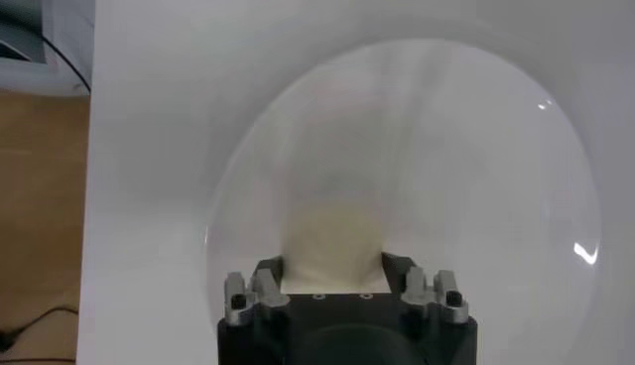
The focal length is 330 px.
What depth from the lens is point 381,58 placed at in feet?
0.80

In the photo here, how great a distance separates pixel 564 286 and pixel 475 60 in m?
0.22

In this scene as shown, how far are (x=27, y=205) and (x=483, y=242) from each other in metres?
1.04

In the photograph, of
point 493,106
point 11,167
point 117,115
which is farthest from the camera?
point 11,167

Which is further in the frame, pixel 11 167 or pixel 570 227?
pixel 11 167

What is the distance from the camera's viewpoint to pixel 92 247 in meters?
0.22

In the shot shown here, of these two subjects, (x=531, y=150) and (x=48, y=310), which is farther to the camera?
(x=48, y=310)

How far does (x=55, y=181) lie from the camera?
833 millimetres

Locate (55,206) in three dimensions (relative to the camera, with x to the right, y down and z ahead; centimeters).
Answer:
(-68.6, 5.3, 84.1)

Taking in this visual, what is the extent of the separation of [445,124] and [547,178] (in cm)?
11.0

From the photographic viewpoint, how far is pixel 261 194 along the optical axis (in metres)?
0.24

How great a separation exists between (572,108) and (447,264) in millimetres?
180

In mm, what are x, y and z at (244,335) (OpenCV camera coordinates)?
(-32, 63, 139)

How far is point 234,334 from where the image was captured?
139mm

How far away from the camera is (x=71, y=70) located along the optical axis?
651 millimetres

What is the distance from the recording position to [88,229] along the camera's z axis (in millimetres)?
222

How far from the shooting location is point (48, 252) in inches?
33.56

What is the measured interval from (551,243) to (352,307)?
237 mm

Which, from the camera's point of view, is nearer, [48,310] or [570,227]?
[570,227]

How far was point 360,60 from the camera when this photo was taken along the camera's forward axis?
0.793ft

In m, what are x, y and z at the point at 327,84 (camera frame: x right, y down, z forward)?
(0.005, -0.073, 0.237)

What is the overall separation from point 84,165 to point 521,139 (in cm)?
96.3

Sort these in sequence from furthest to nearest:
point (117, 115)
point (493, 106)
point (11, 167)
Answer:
point (11, 167)
point (493, 106)
point (117, 115)
